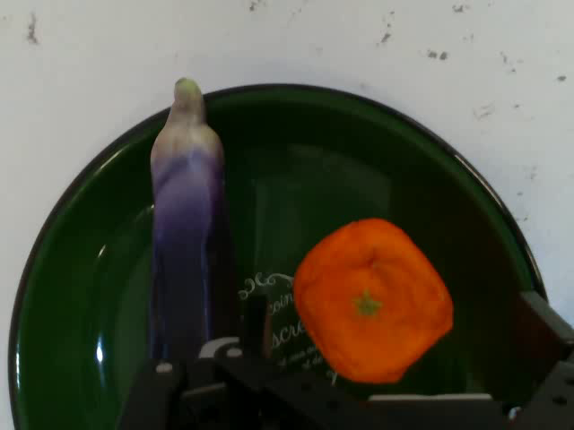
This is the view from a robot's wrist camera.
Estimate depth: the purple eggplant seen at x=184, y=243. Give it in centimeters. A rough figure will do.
approx. 22 cm
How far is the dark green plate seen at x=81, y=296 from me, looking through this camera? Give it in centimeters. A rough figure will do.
approx. 26 cm
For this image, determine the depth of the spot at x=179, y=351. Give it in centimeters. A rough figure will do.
approx. 22 cm
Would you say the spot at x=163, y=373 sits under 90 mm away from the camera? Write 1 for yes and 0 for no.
0
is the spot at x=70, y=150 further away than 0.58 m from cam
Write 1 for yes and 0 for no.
0
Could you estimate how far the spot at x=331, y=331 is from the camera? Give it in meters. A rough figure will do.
approx. 0.20 m
